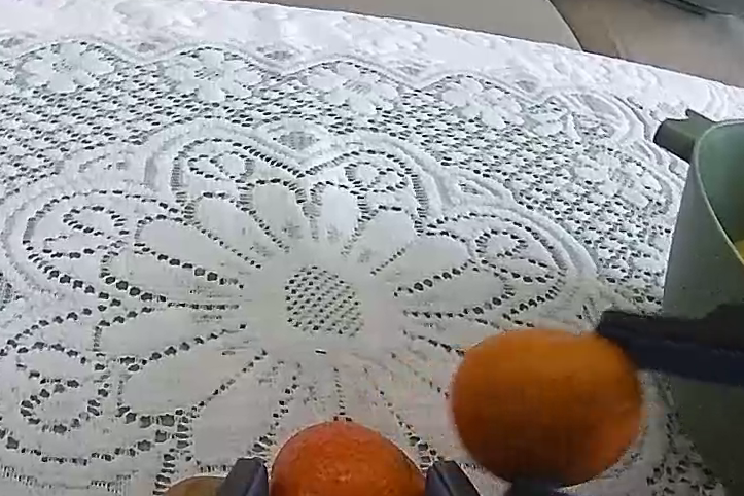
The orange near (547, 408) width? [centimetres] Leave out the unit. 4.3
What's the depth to the orange near (547, 408)? [centimetres] Leave out the unit. 15.8
